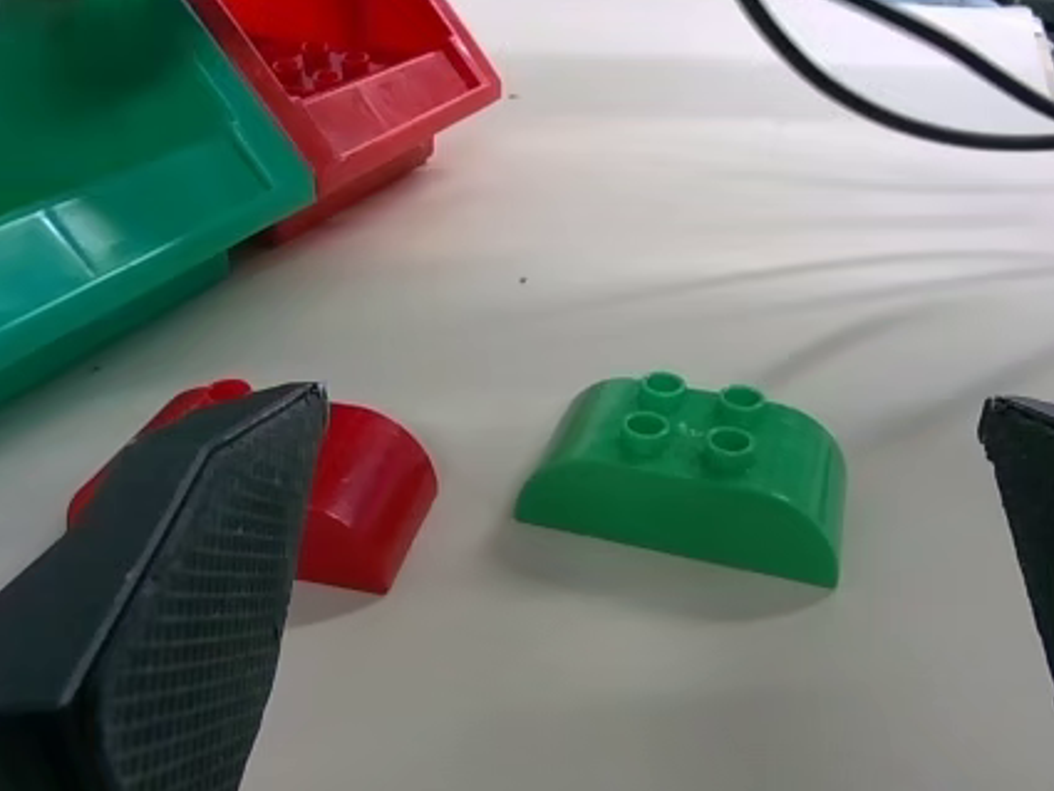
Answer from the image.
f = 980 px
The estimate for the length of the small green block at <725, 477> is 5.7 centimetres.
